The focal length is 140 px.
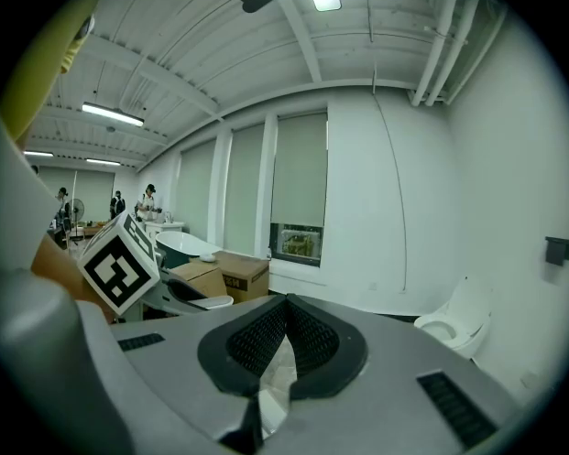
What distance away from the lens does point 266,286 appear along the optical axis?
147.8 cm

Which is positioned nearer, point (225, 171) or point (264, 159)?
point (264, 159)

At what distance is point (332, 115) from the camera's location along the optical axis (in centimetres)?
134.0

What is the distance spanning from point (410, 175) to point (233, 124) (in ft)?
8.552

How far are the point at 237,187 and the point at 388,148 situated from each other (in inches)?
79.56

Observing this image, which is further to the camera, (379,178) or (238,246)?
(238,246)

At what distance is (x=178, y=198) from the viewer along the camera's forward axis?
266.4 centimetres

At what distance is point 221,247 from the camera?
2.155 meters

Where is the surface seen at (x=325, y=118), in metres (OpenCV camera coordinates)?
(0.533, -1.421, 1.485)

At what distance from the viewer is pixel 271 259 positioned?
1.910 metres

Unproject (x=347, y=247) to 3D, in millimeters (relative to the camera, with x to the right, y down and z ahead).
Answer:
(655, 209, 1350)

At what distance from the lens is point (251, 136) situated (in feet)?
6.280

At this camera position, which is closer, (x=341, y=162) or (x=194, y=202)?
(x=341, y=162)

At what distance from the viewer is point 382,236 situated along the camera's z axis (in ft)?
3.960

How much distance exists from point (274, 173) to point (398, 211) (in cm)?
153.1

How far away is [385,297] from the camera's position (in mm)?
1184

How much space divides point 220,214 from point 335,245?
177.1 centimetres

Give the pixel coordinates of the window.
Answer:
[299, 243]
